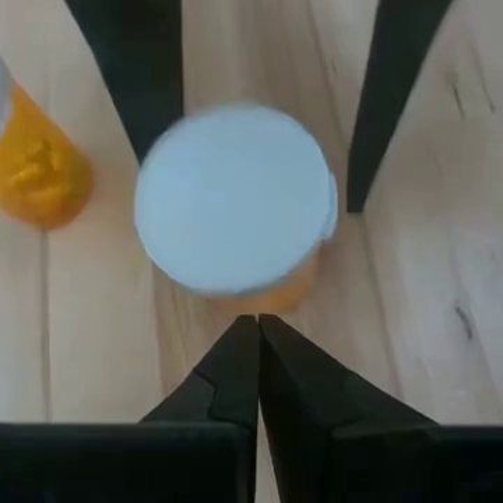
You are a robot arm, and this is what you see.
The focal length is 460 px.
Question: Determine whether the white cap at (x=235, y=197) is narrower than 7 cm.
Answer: yes

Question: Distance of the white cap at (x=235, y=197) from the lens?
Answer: The white cap at (x=235, y=197) sits about 10.1 cm away.

